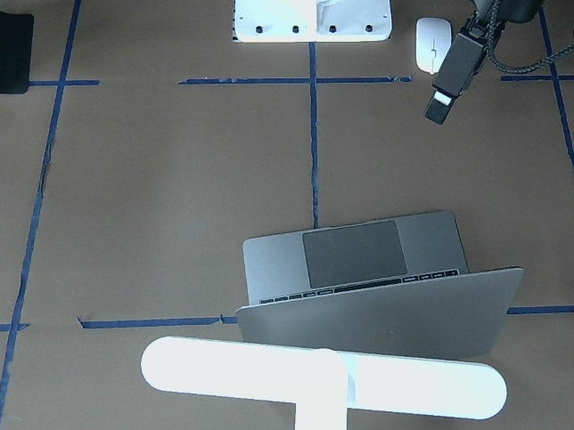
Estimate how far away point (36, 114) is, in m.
0.952
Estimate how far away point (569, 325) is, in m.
0.845
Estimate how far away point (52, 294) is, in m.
0.836
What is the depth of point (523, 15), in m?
0.548
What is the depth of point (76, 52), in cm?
100.2
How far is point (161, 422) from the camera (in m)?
0.776
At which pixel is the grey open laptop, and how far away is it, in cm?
(410, 290), 64.1 cm
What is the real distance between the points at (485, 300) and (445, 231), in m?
0.218
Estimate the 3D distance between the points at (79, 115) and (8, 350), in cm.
37.1
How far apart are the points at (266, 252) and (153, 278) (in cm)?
15.8
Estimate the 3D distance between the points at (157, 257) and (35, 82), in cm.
37.2
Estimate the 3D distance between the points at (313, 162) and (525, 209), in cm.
32.6
